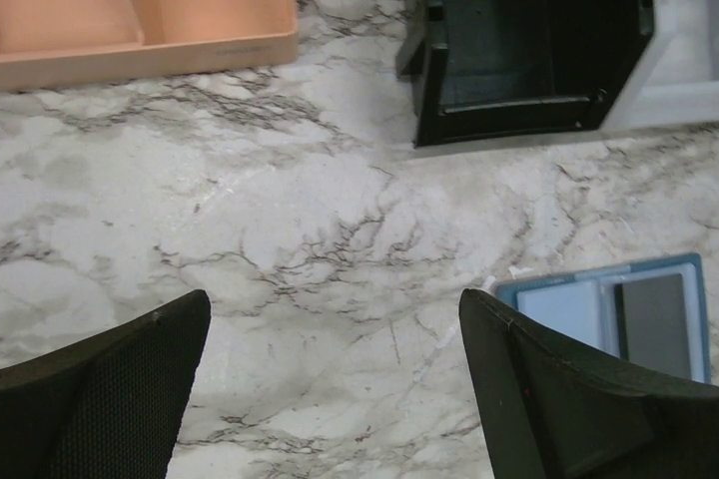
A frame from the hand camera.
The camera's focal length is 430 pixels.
fingers to the dark grey card forward along the approach axis: 81mm
the dark grey card lateral position vs fingertips: right by 215mm
